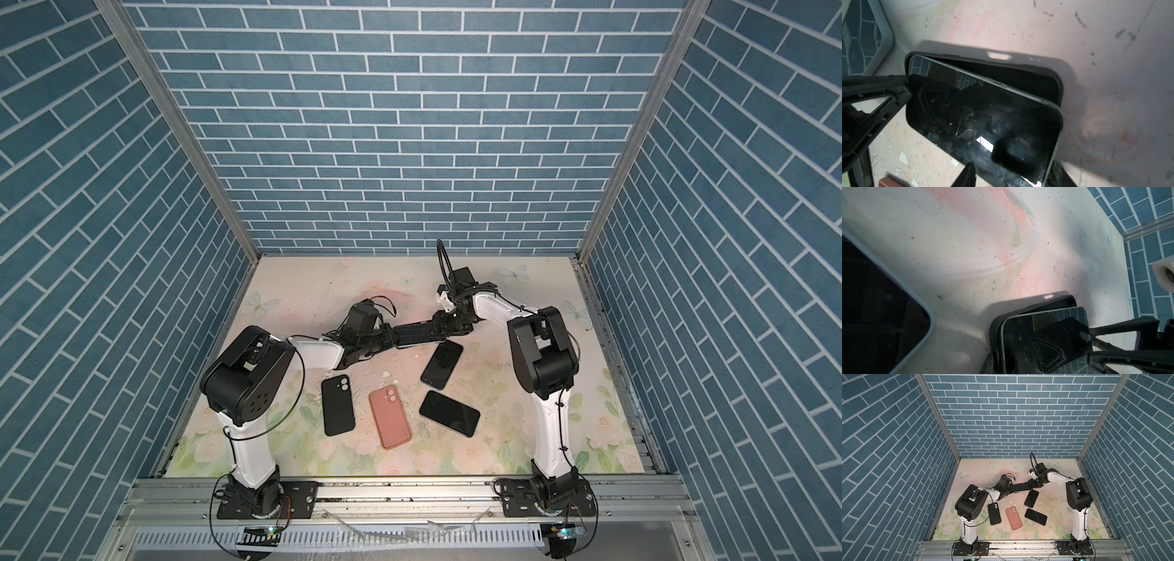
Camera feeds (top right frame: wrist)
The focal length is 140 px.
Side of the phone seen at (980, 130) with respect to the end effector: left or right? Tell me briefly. Left, as far as I can tell.
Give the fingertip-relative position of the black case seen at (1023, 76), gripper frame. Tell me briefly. Roughly 11 mm right, 49 mm up and 32 mm forward.
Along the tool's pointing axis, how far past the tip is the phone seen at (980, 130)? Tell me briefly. 19 mm ahead.
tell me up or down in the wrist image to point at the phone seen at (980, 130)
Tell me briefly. Needs to go up.
